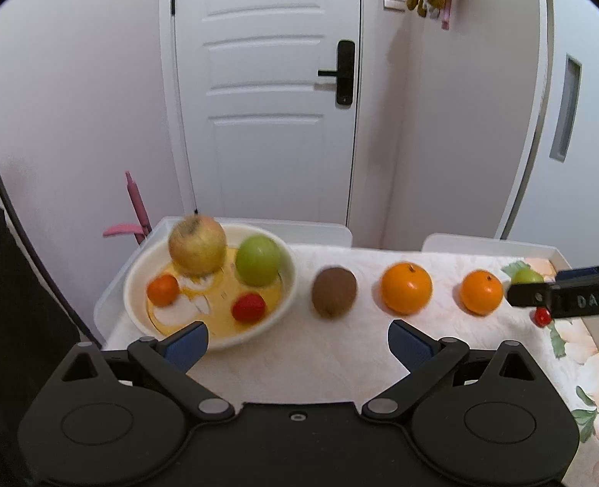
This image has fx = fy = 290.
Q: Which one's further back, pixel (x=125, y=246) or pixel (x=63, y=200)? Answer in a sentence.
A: Pixel (x=125, y=246), it's more distant.
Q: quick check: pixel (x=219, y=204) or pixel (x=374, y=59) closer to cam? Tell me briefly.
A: Pixel (x=374, y=59), I think.
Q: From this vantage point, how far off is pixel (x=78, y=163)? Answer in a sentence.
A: I'd say 0.644m.
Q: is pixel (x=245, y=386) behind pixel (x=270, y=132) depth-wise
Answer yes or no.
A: no
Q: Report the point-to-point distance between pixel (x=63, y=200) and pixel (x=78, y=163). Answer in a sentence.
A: It's about 0.128m.
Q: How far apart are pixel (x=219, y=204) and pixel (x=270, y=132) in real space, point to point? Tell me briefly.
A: Just about 0.455m.
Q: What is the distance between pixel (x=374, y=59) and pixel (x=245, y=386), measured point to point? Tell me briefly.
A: Straight line: 1.167m.
